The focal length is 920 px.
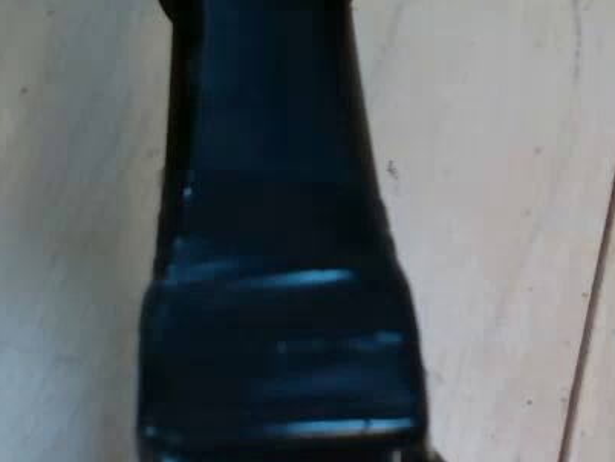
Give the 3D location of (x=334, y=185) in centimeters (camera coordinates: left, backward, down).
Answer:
(-0.3, -10.8, -0.5)

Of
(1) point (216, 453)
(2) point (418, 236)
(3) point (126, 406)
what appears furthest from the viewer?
(2) point (418, 236)

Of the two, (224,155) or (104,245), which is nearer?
(224,155)

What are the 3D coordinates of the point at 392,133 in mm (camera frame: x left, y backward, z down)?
(-23, -260, -26)

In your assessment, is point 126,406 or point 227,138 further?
point 126,406

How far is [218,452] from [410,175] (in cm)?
17.5

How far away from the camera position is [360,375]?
9.4 centimetres

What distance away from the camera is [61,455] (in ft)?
0.690

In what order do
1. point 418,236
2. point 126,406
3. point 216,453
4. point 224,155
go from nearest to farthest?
point 216,453, point 224,155, point 126,406, point 418,236

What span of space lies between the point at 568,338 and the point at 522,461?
3.6 centimetres

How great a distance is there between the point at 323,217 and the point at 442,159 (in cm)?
16.0

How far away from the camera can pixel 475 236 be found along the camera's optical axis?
0.254m

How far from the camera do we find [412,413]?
0.310ft

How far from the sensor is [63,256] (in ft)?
0.747

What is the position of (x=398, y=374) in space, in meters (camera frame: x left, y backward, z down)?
(-0.009, -0.095, 0.015)

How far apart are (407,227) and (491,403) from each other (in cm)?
5.1

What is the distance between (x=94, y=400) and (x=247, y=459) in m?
0.136

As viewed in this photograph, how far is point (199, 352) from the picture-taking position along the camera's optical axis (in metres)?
0.094

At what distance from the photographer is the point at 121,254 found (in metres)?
0.231

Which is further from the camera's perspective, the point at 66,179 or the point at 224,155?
the point at 66,179

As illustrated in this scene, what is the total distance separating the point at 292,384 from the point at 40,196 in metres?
0.156

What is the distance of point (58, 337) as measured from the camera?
8.66 inches

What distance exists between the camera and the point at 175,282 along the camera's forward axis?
9.9 centimetres
